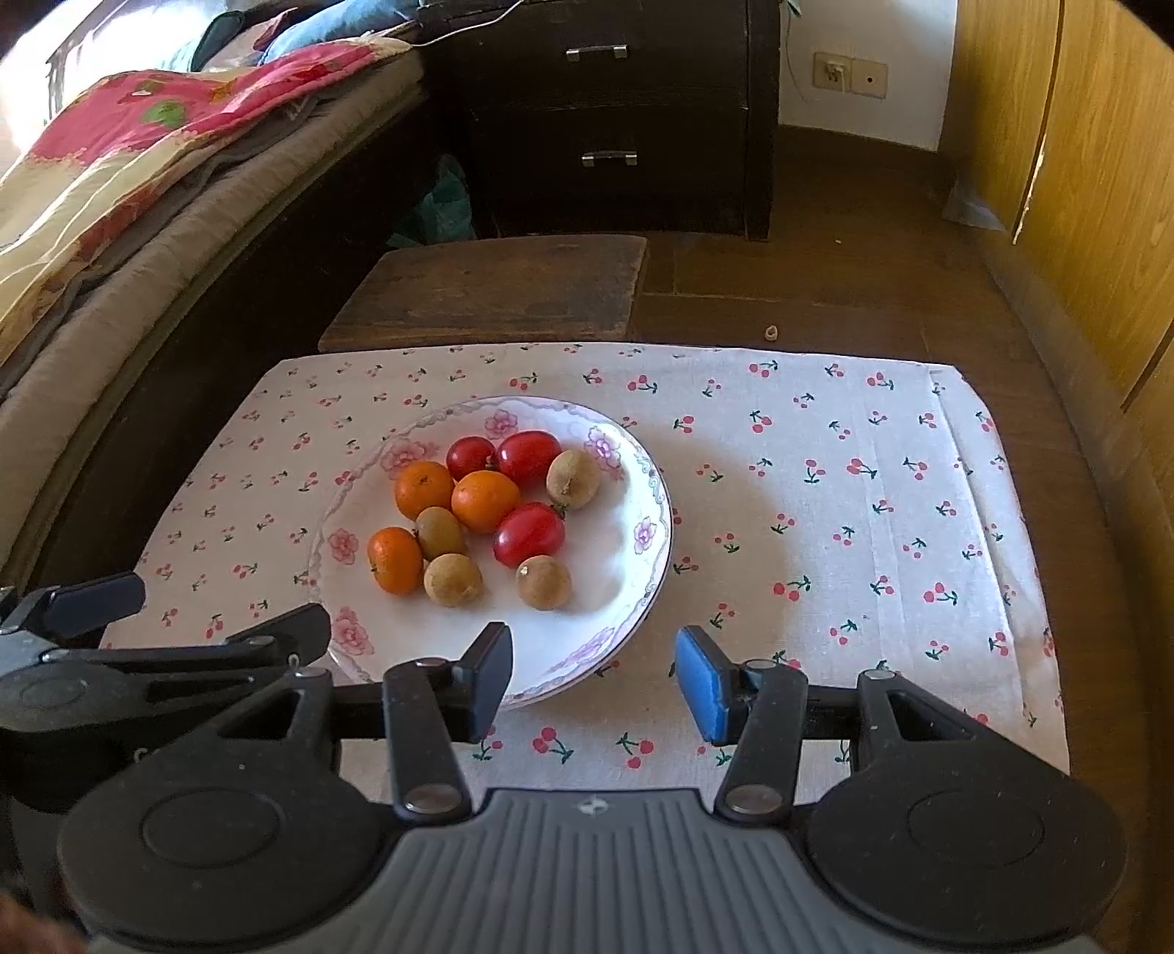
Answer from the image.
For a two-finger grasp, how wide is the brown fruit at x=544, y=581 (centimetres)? 2.5 cm
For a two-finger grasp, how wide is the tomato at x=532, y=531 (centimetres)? 2.5 cm
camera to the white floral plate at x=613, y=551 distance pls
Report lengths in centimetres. Close to 26.8 cm.
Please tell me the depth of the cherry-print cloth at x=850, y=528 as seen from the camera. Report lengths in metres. That's 0.268 m.
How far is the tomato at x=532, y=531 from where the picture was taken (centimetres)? It's about 26.0 cm away.
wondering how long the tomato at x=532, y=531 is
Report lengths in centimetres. Somewhere around 3.6 cm.
